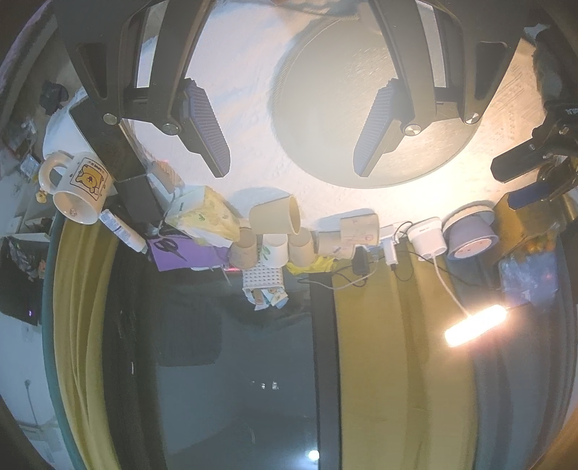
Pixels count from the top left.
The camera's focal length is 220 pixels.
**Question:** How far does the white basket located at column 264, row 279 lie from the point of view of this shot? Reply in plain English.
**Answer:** 0.524 meters or so.

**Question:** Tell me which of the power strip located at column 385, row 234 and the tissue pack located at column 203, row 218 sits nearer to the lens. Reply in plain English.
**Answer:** Going with the tissue pack.

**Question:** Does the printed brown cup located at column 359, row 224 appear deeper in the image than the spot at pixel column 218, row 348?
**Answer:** No.

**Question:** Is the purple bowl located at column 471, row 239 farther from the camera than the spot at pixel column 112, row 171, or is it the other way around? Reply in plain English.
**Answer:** Probably the purple bowl located at column 471, row 239.

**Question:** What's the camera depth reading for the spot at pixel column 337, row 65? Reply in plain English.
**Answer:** The spot at pixel column 337, row 65 sits about 0.183 meters away.

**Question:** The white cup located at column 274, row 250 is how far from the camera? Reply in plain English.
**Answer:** Close to 0.478 meters.

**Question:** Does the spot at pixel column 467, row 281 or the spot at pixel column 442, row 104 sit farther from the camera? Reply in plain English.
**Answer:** The spot at pixel column 467, row 281 is further away.

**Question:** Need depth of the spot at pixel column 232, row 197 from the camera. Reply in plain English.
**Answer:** Somewhere near 0.386 meters.

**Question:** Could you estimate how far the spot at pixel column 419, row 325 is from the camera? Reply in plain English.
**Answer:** It's 0.459 meters away.

